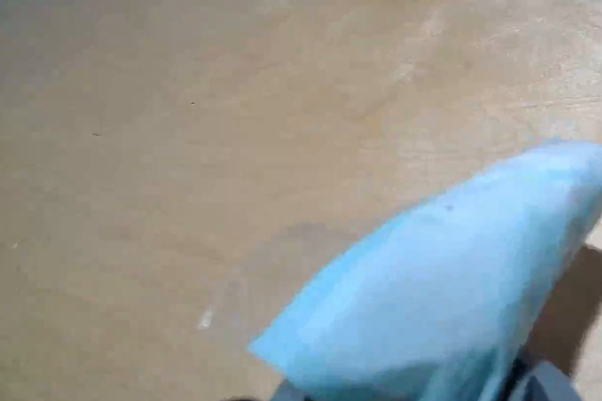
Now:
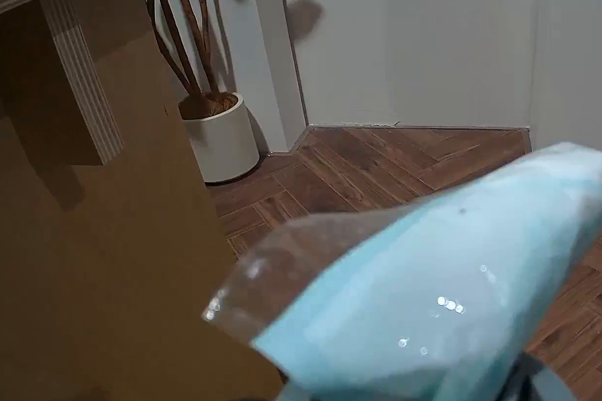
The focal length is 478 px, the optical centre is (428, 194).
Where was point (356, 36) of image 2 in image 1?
hidden
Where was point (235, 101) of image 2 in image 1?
hidden
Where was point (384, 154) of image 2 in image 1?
out of view
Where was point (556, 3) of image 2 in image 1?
out of view
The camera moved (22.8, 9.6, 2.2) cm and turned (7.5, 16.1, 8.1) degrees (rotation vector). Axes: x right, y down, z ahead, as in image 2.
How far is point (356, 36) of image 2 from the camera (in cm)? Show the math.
In image 1: hidden, so can't triangulate
Estimated depth ≈ 152.5 cm
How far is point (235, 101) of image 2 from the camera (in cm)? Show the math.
In image 1: hidden, so can't triangulate
Estimated depth ≈ 141.9 cm
